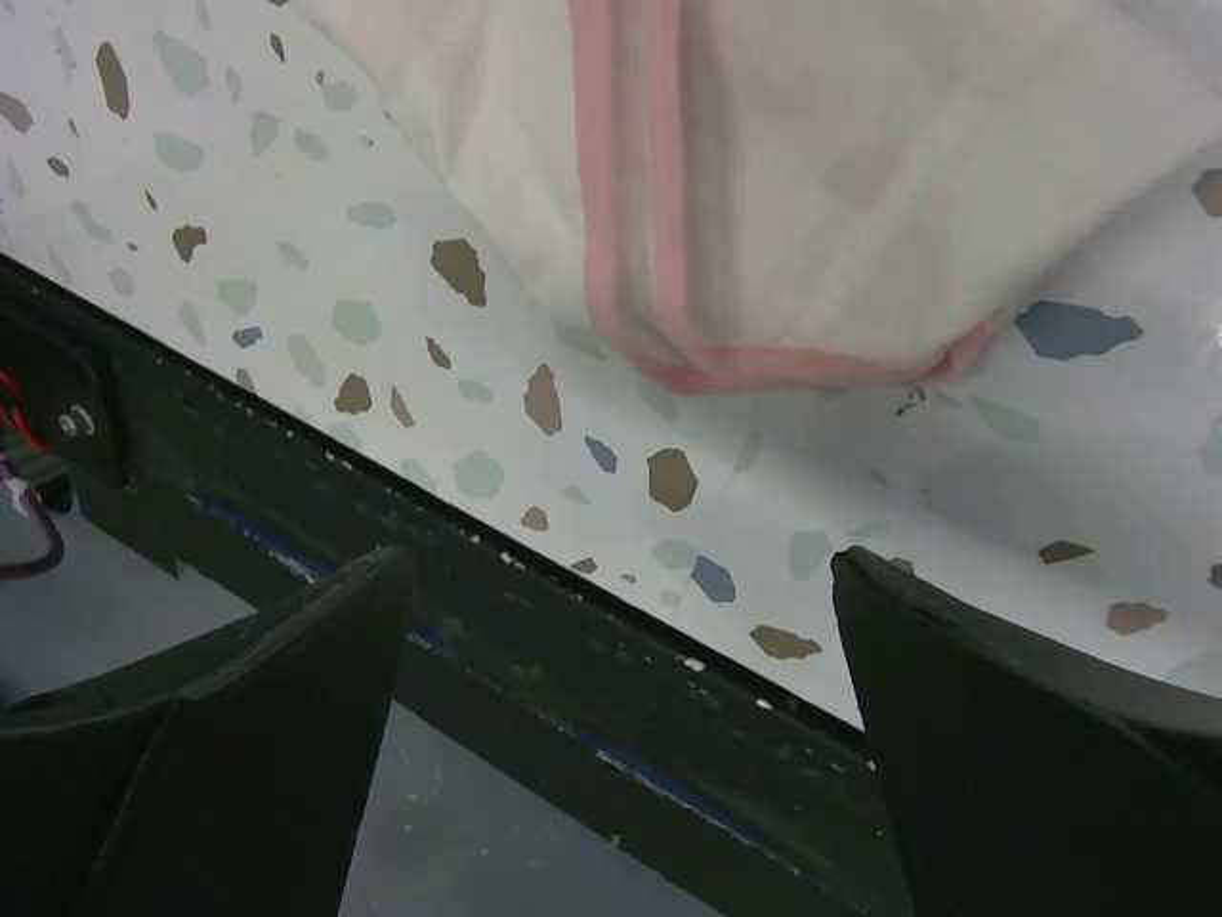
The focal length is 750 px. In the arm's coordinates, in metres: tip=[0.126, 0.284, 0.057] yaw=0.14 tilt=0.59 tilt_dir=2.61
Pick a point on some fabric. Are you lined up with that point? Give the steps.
Fabric: at (778, 191)
Where the gripper would land: (715, 453)
Gap right in the picture ≈ 0.011 m
Gap up in the picture ≈ 0.064 m
Picture right, in the arm's axes = (cos(yaw), sin(yaw)) = (cos(0.14), sin(0.14)) = (0.990, 0.140)
Picture up, in the arm's axes = (-sin(yaw), cos(yaw)) = (-0.140, 0.990)
Move = gap right × picture right + gap up × picture up = 0.011 × (0.990, 0.140) + 0.064 × (-0.140, 0.990) = (0.002, 0.065) m
Target = tip + move = (0.126, 0.284) + (0.002, 0.065) = (0.128, 0.349) m
Length of the move = √(0.002² + 0.065²) = 0.065 m
Lined up (within 0.02 m)? 0.065 ≥ 0.02, so no
